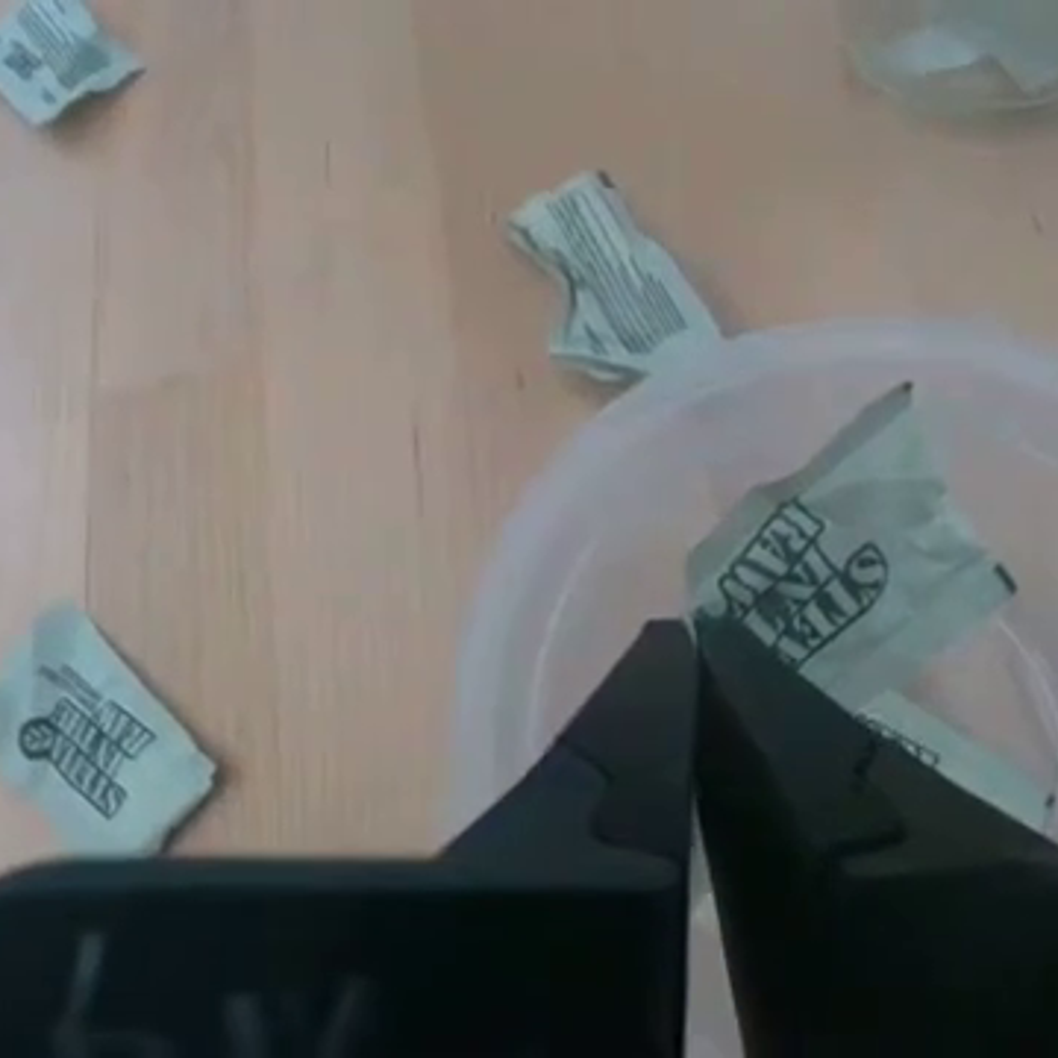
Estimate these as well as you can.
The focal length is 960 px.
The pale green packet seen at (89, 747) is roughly 3 centimeters across.
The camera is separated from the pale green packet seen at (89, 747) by 20 centimeters.
